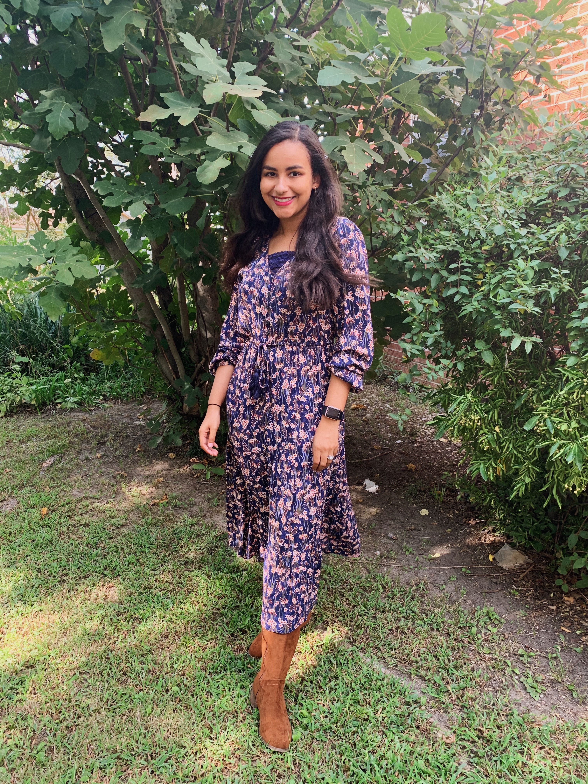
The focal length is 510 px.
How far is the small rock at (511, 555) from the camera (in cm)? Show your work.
Edge pixels: (500, 549), (525, 564)
Physical size: about 14.2 cm
Size in pixels = sqrt((525 - 500)^2 + (564 - 549)^2) = 29 px
Distance = focal length * physical size / size in pixels = 510 * 14.2 / 29 = 249.7 cm
